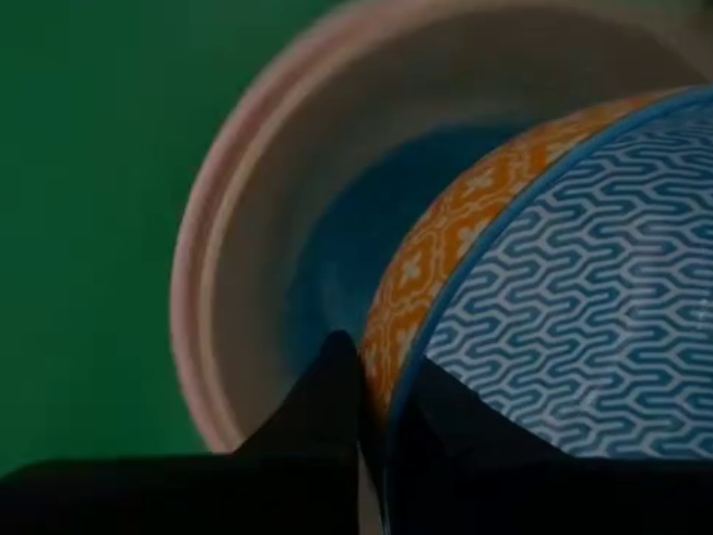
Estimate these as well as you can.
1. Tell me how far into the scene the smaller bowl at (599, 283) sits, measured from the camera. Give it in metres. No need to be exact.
0.12 metres
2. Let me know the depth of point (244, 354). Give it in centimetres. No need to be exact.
16 centimetres
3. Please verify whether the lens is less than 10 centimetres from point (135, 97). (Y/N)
N
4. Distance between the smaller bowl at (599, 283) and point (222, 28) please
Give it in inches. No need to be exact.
7 inches
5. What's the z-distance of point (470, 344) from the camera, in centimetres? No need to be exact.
12 centimetres
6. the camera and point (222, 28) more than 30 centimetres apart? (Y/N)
N
